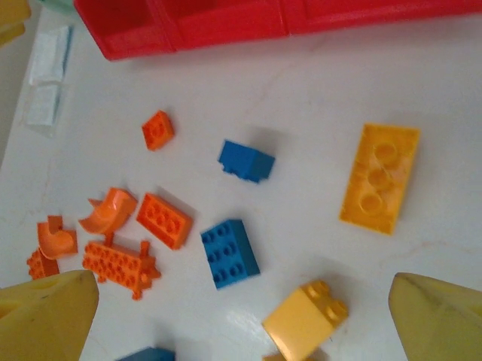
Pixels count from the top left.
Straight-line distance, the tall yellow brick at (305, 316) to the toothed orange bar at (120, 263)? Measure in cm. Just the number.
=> 20.0
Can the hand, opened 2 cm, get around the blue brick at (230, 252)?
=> No
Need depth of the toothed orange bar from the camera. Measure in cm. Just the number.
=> 29.8
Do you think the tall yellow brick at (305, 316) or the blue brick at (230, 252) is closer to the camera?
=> tall yellow brick
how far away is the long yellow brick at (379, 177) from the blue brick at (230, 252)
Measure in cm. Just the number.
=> 11.7
